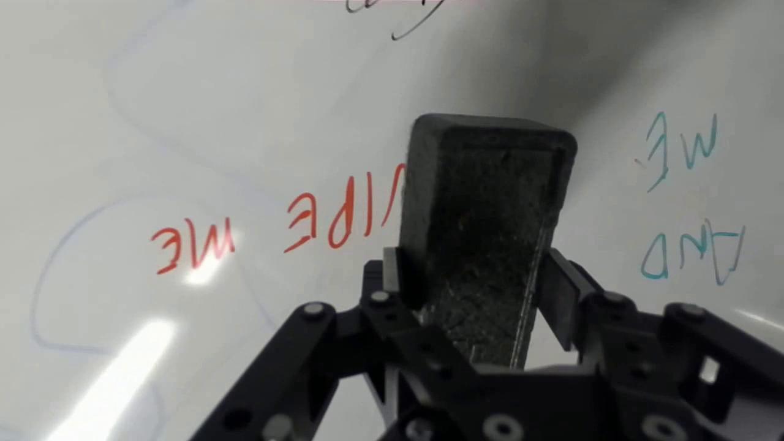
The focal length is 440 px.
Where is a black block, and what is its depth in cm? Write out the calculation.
Pixel: (484, 223)
Edges: (401, 217), (543, 252)
Size in the image = sqrt((543 - 401)^2 + (252 - 217)^2) = 146 px
Actual size ≈ 5.1 cm
Distance = focal length * actual size / size in the image = 440 * 5.1 / 146 = 15.4 cm
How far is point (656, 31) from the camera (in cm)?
27.0
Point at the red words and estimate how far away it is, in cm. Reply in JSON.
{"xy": [350, 215], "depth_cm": 24.7}
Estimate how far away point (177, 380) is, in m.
0.241
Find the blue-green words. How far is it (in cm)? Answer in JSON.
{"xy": [693, 252], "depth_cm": 29.9}
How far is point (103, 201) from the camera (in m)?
0.220
